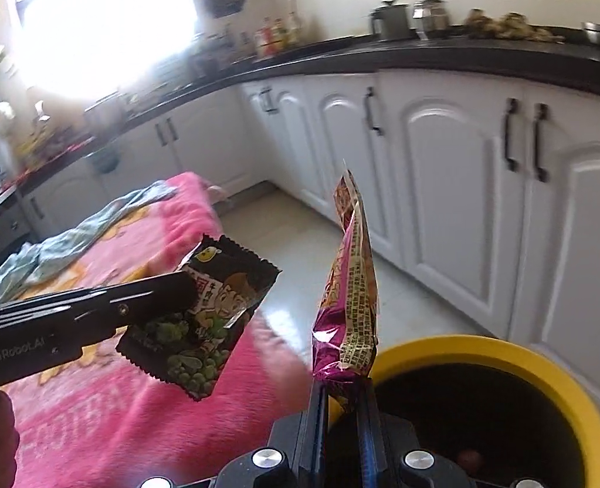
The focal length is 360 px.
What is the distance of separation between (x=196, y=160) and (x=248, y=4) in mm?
1211

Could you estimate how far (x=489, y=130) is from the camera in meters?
0.538

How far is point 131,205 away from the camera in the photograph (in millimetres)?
784

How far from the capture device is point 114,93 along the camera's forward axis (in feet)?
5.185

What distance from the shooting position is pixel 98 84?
187.5 centimetres

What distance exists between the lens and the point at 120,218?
30.19 inches

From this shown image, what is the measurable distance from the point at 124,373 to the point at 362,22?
1740 mm

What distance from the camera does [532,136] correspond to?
456 mm

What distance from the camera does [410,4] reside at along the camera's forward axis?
3.836 feet

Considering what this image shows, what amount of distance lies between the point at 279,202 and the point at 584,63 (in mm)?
1714

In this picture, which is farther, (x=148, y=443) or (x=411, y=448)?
(x=148, y=443)

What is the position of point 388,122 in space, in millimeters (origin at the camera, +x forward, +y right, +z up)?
(804, 201, 293)

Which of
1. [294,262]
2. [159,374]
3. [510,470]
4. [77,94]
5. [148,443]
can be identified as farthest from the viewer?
[77,94]

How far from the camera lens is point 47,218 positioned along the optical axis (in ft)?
5.200

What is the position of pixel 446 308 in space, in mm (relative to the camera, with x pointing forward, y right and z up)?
(1003, 436, -186)

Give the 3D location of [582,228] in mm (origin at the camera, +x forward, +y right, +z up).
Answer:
(429, 427, 42)

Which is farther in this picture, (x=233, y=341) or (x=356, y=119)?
(x=356, y=119)

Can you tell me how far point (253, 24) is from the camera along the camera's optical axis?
6.902 feet

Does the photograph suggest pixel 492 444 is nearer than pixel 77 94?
Yes

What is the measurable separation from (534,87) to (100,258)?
2.574ft

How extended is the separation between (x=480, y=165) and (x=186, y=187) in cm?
61.2

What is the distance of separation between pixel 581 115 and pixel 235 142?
174.8 cm

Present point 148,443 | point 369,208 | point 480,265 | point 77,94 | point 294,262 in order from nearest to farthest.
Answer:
point 148,443, point 480,265, point 369,208, point 294,262, point 77,94
